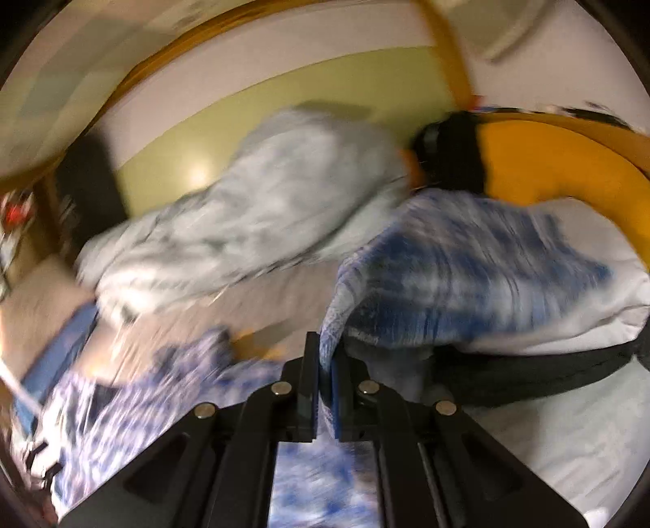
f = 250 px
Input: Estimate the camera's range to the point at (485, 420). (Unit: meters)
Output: 0.168
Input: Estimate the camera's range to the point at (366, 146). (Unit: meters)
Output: 0.459
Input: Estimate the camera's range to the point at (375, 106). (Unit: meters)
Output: 0.711
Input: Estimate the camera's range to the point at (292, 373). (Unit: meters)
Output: 0.084
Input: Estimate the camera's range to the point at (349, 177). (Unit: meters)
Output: 0.460
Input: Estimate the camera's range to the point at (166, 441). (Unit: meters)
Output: 0.044
